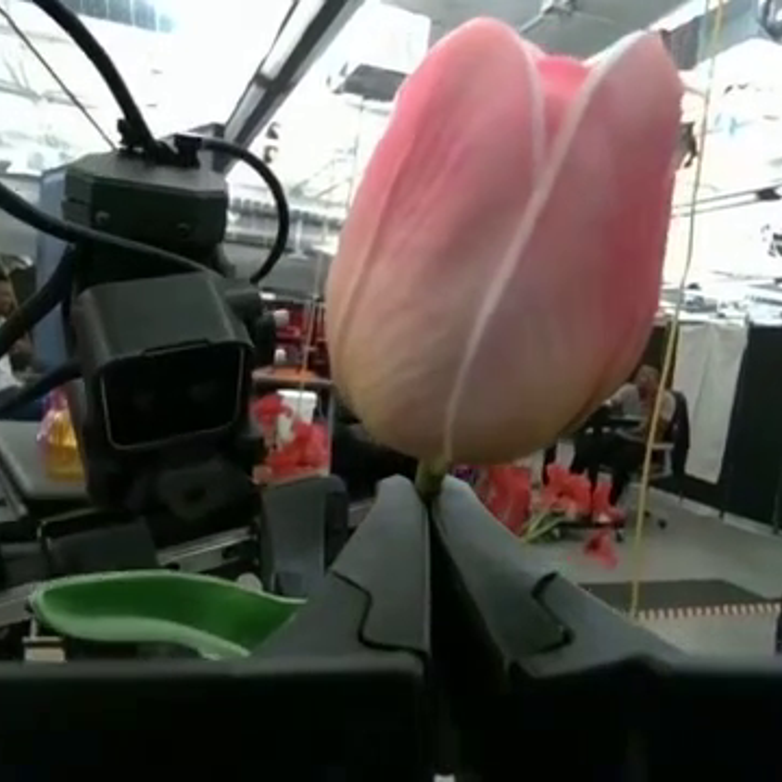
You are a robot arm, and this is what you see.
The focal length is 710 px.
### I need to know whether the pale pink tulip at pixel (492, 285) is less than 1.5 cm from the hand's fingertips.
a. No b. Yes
a

